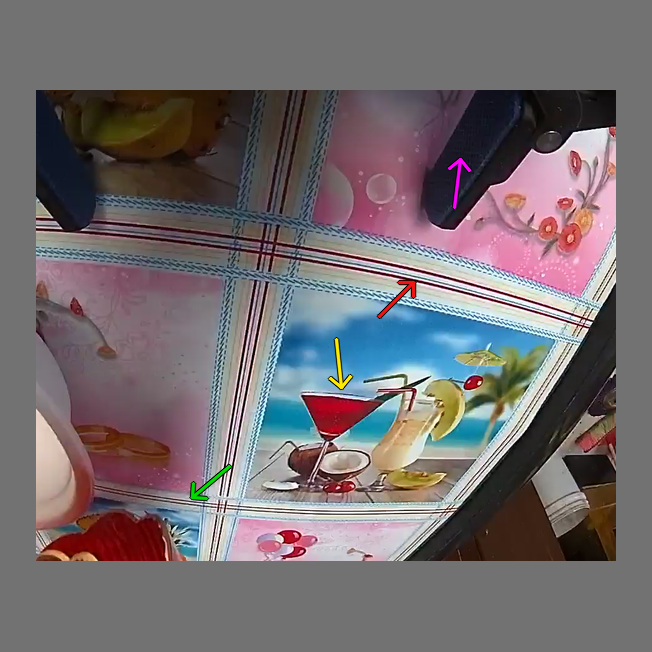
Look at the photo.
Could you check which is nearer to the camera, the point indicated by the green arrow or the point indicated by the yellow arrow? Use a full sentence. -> Weighing the point indicated by the green arrow against the point indicated by the yellow arrow for camera distance, the nearer is the point indicated by the yellow arrow.
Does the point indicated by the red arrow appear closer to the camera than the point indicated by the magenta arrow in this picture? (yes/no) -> no
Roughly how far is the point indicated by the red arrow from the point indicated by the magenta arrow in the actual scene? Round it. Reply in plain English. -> Straight-line distance, the point indicated by the red arrow to the point indicated by the magenta arrow: 5 cm.
